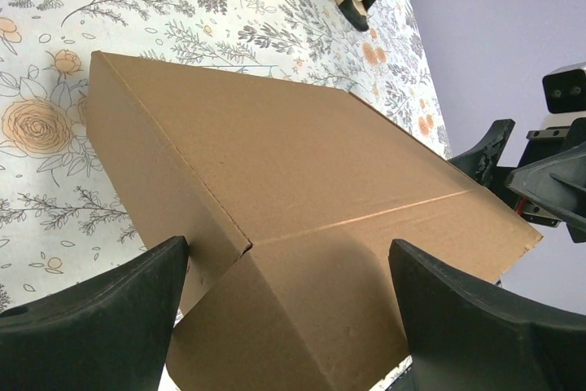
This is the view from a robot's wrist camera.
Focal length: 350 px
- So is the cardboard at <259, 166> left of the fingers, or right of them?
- Left.
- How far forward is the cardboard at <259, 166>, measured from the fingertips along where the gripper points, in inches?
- 1.7 in.
